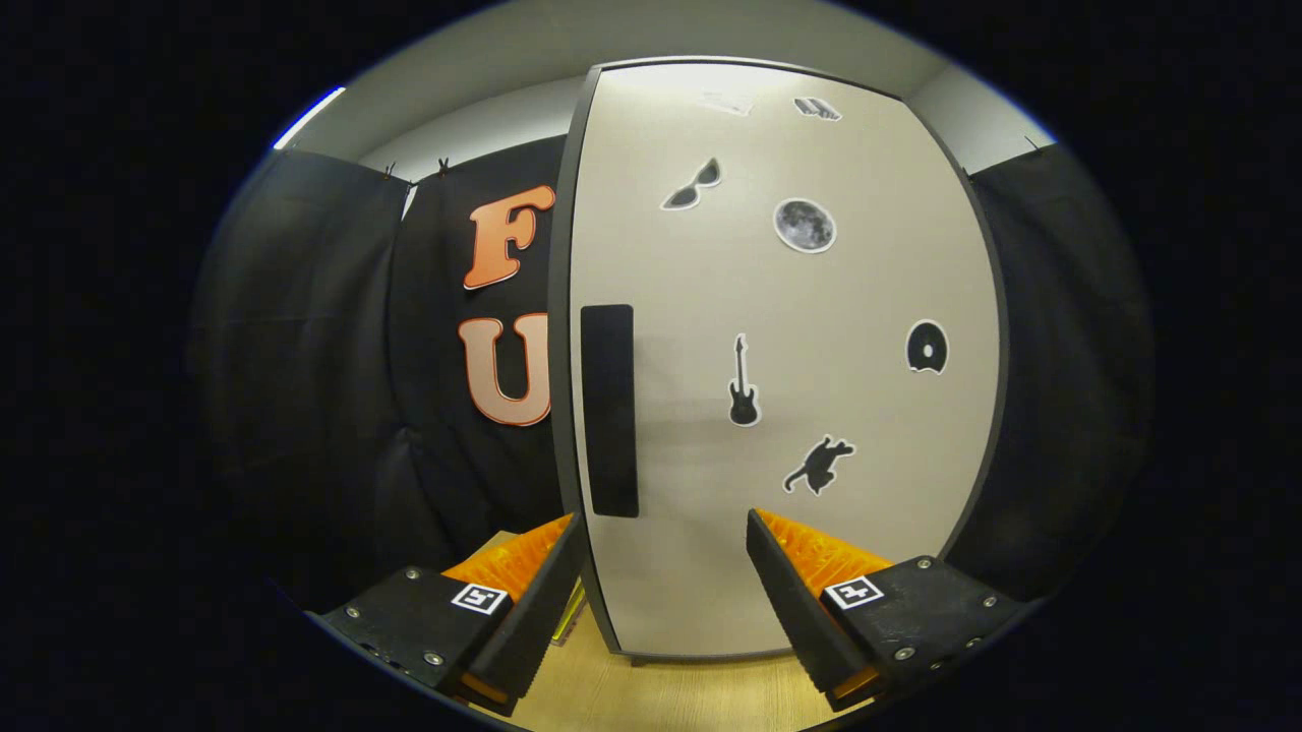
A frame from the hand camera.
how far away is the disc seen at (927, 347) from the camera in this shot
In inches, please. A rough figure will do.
7 in.
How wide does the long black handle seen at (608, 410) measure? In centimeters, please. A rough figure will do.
3 cm.
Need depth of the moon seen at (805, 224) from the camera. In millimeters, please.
177 mm.
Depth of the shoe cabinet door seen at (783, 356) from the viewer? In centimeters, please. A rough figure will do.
19 cm.
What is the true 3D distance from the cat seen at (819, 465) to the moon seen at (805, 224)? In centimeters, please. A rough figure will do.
18 cm.
